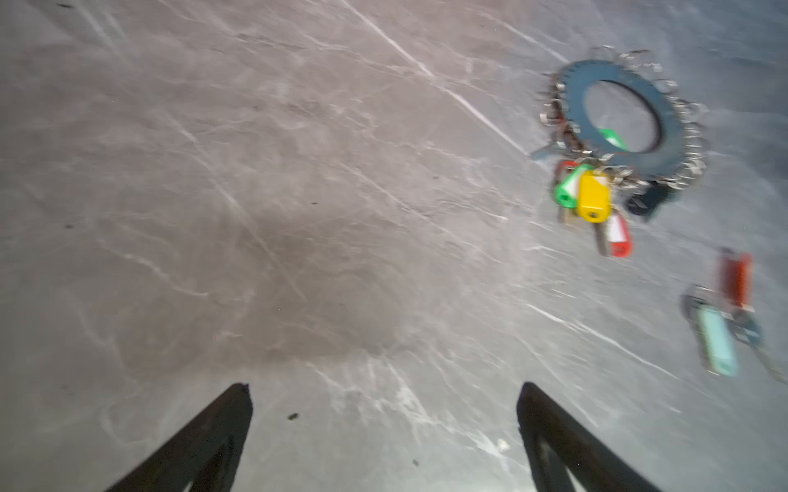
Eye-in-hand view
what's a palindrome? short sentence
It's a word or phrase that reads the same forwards and backwards, like "level".
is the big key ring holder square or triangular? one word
Round
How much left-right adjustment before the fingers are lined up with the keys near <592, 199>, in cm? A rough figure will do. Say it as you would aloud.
Right: eighteen centimetres
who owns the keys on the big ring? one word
Unknown
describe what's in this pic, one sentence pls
Two dark gripper tips point over a grey marble-patterned surface, with a round ring holding colourful key tags at the upper right and a couple of loose tagged items below it.
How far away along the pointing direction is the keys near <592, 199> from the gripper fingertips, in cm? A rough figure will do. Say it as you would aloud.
Sixteen centimetres
